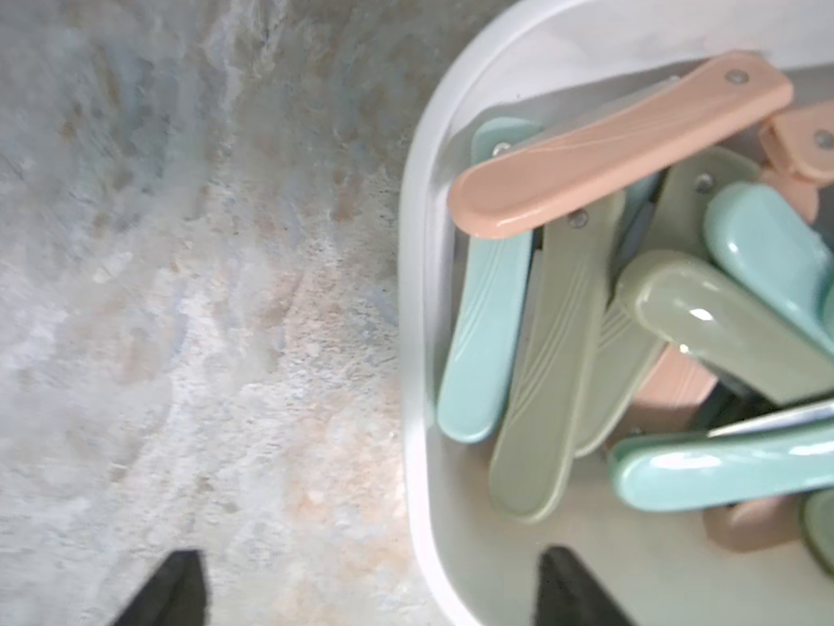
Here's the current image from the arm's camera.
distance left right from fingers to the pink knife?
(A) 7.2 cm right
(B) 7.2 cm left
A
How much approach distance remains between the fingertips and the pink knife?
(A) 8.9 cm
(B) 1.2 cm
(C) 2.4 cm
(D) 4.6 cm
A
